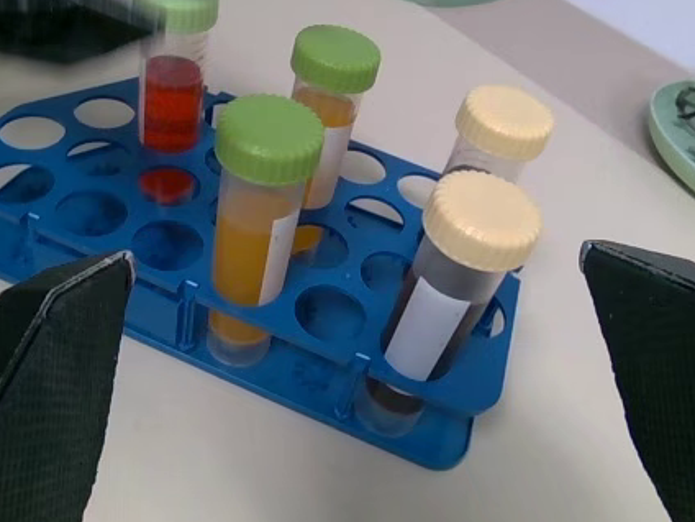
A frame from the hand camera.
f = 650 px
Estimate the camera's range to the surface at x=307, y=306.
(A) 24.9 centimetres
(B) 53.3 centimetres
Answer:
A
Estimate the camera's range to the surface at x=82, y=33.
(A) 33.8 centimetres
(B) 73.8 centimetres
(C) 161.3 centimetres
(D) 15.5 centimetres
Answer:
D
Estimate the camera's range to the surface at x=246, y=358.
(A) 51.9 centimetres
(B) 25.8 centimetres
Answer:
B
Estimate the camera's range to the surface at x=640, y=445.
(A) 17.4 centimetres
(B) 8.9 centimetres
Answer:
B
Estimate the camera's range to the surface at x=641, y=381.
(A) 8.9 centimetres
(B) 19.8 centimetres
(C) 13.2 centimetres
(D) 29.7 centimetres
Answer:
A
Estimate the camera's range to the surface at x=479, y=22.
(A) 26.4 centimetres
(B) 57.7 centimetres
Answer:
B
